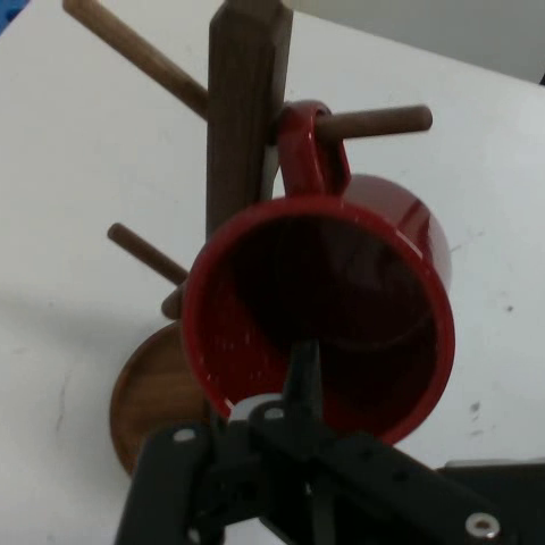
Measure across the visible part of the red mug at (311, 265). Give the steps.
Physical size ~ 8.4 cm
Edges: (203, 248), (446, 287)
Size in the image = sqrt((446 - 203)**2 + (287 - 248)**2) = 246 px
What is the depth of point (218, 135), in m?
0.254
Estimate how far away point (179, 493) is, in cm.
11.1
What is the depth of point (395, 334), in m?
0.319
